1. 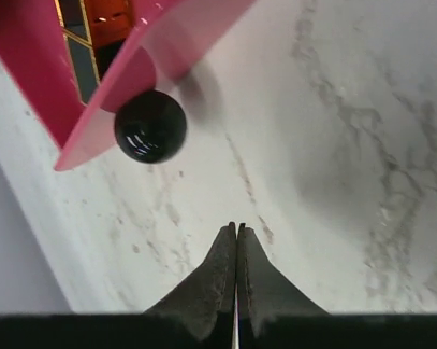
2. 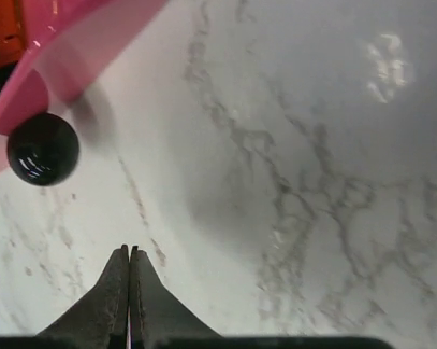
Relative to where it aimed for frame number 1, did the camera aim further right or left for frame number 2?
right
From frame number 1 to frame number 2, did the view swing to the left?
no
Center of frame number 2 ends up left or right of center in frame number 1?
right
